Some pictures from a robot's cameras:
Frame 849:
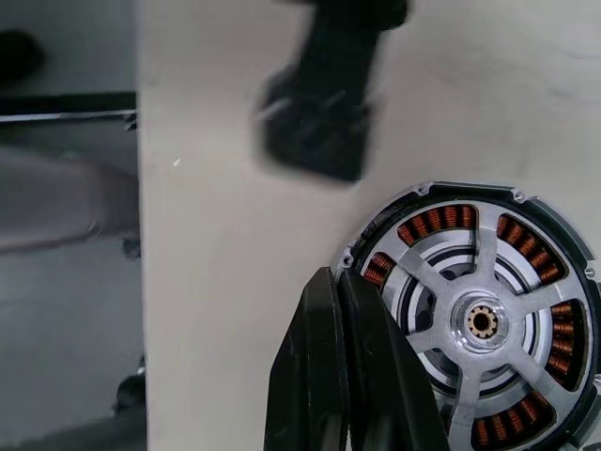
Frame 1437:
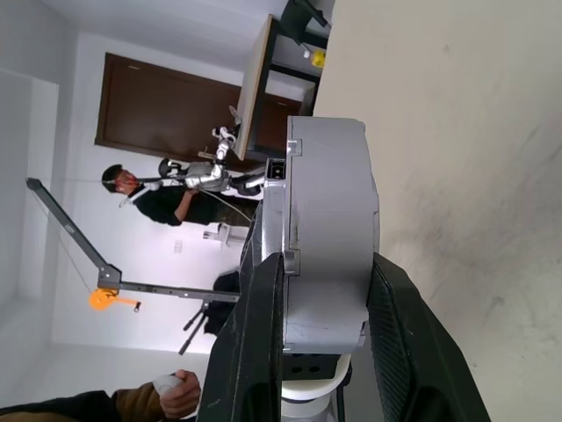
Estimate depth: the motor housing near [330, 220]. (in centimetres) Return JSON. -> {"value_cm": 8.8}
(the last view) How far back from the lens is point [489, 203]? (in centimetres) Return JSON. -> {"value_cm": 21.2}
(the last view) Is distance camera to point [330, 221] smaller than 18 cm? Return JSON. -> {"value": true}
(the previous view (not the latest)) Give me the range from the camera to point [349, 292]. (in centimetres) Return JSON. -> {"value_cm": 8.2}
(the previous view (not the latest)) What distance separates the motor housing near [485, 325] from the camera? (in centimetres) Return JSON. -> {"value_cm": 9.8}
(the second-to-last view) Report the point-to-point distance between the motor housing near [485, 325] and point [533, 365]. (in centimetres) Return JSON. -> {"value_cm": 1.6}
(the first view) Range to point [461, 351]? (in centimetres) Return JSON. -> {"value_cm": 9.7}
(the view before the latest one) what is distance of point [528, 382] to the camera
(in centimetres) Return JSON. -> {"value_cm": 9.9}
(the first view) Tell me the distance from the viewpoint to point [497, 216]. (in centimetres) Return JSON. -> {"value_cm": 10.4}
